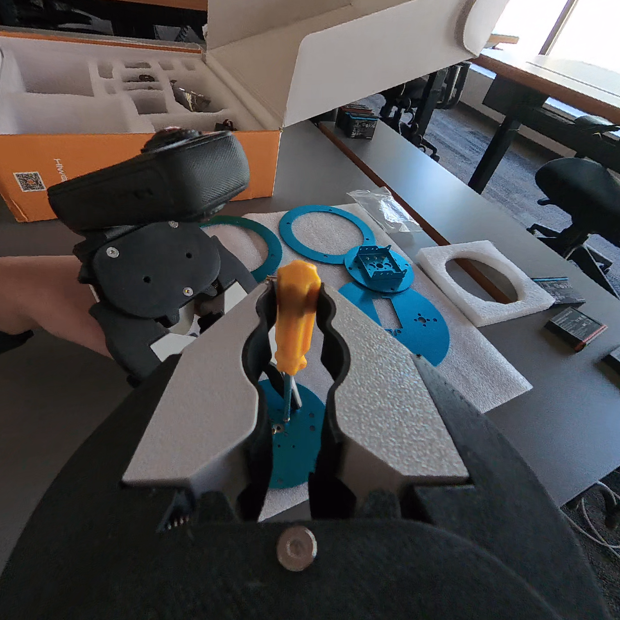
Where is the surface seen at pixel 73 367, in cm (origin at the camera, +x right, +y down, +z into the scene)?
(-17.8, 4.3, 24.3)

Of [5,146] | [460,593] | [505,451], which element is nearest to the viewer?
[460,593]

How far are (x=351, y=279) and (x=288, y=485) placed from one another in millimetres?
222

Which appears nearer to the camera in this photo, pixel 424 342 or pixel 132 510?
pixel 132 510

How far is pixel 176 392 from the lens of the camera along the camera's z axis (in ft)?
0.268

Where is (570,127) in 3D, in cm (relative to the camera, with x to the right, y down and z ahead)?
(82.3, -57.6, 107.9)

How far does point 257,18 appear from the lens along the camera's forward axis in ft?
1.879

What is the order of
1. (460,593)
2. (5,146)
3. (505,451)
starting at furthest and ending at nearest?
(5,146), (505,451), (460,593)

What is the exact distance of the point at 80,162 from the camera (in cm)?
32.0

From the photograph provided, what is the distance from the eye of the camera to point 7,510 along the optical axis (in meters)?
0.180

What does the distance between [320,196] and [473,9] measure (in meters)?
0.266

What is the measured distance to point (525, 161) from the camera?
2805 mm

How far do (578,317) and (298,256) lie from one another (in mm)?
318

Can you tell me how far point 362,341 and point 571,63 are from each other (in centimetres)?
188.4

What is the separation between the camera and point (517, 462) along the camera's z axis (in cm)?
6.7

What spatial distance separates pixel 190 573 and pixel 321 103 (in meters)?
0.455

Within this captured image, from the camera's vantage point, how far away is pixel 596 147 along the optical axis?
1.039 m

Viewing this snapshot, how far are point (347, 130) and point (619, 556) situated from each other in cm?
129.9

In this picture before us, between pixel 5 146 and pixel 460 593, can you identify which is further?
pixel 5 146

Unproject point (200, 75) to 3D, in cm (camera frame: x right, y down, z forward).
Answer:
(-17.2, -36.8, 52.2)

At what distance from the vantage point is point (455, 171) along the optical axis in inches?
94.80

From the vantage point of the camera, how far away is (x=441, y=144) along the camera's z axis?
2.746m
